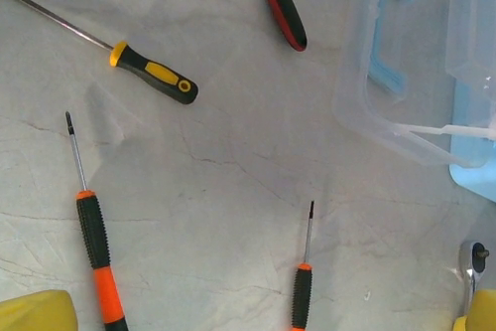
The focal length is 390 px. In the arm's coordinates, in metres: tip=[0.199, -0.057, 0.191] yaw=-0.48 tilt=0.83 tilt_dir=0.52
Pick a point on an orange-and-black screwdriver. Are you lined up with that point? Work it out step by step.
Orange-and-black screwdriver: at (91, 222)
Spot straight below the gripper: (123, 274)
Offset right in the image ≈ -0.023 m
Offset up in the image ≈ 0.031 m
Image right, in the arm's axes = (cos(yaw), sin(yaw)) = (cos(-0.48), sin(-0.48)) = (0.887, -0.462)
Image up, in the arm's axes = (-sin(yaw), cos(yaw)) = (0.462, 0.887)
Move = offset right × image right + offset up × image up = -0.023 × (0.887, -0.462) + 0.031 × (0.462, 0.887) = (-0.006, 0.038) m
Goal = tip + move = (0.199, -0.057) + (-0.006, 0.038) = (0.193, -0.019) m
Distance to move = √((-0.006)² + 0.038²) = 0.038 m
Lined up (within 0.02 m)? 0.038 ≥ 0.02, so no
